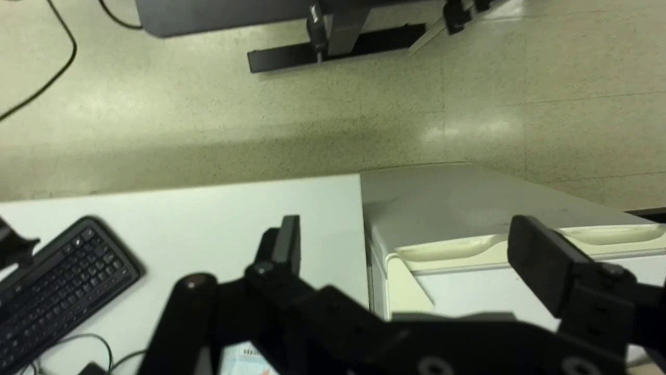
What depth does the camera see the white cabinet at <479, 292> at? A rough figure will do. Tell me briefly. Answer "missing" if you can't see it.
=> Maybe 61 centimetres.
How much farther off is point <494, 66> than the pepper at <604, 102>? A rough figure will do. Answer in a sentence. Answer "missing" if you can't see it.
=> missing
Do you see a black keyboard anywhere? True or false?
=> true
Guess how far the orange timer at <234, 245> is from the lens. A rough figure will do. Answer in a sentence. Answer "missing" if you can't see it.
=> missing
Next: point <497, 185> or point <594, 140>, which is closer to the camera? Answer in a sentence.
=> The closer one is point <497, 185>.
